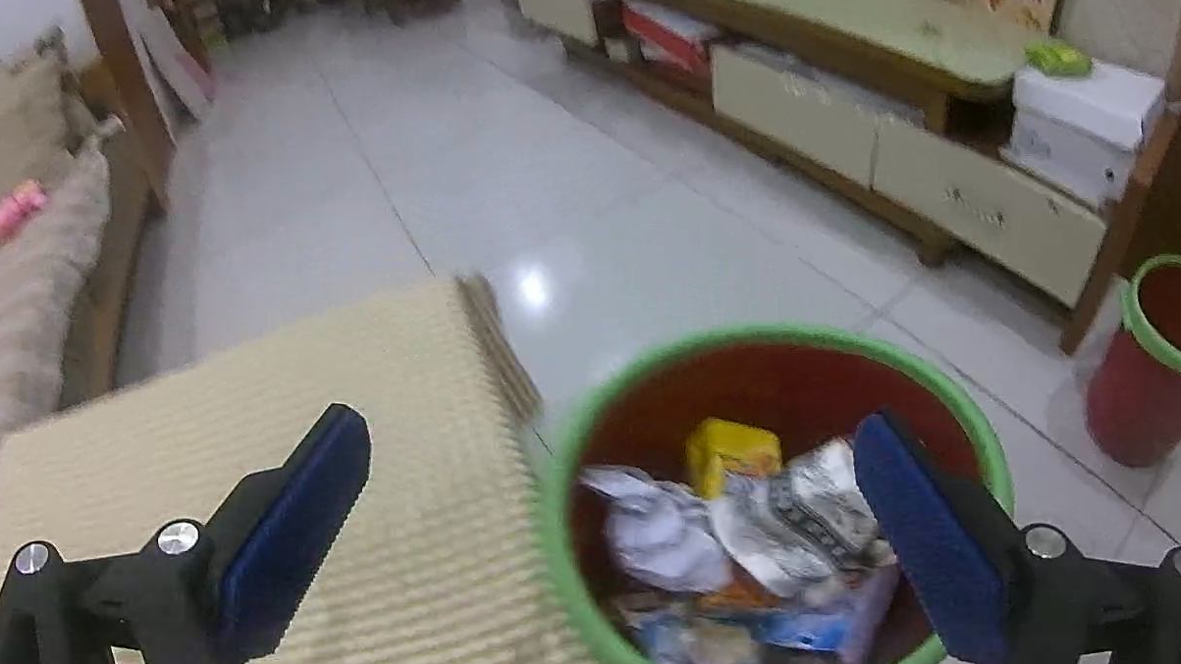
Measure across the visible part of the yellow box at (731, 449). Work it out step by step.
Physical span ≈ 6.4 cm
Opposite edges: (686, 468), (773, 432)
Span in the image = √((773 - 686)² + (468 - 432)²) = 94 px
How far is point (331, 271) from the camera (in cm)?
127.3
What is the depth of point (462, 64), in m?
2.215
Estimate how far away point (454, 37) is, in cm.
251.8
